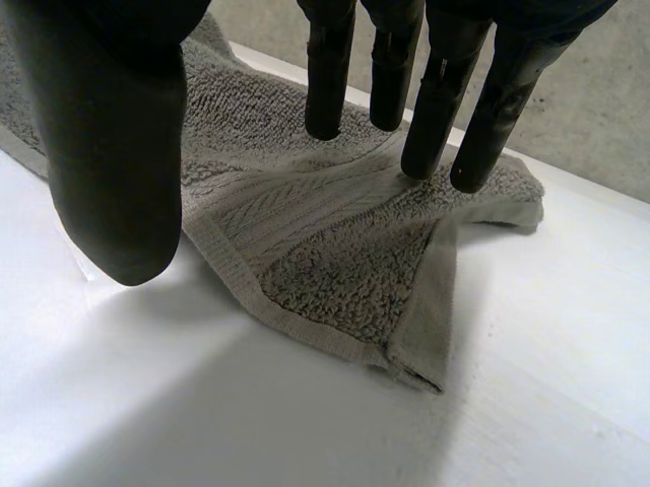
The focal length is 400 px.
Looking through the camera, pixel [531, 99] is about 22.8 in away.
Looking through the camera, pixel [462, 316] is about 6.0 in away.
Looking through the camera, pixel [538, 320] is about 6.6 in away.
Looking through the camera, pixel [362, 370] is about 4.4 in away.
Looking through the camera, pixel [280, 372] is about 4.1 in away.
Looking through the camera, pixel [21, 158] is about 5.9 in away.
